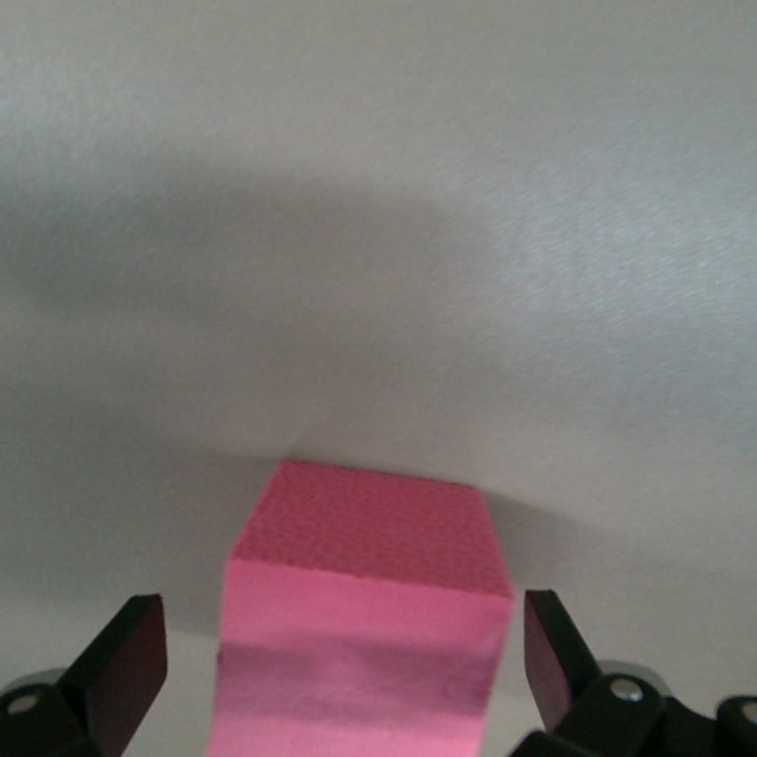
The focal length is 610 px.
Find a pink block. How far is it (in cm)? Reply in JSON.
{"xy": [366, 606], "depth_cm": 12.5}
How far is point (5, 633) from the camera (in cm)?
19.3
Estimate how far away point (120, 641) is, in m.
0.126
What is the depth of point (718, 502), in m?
0.181
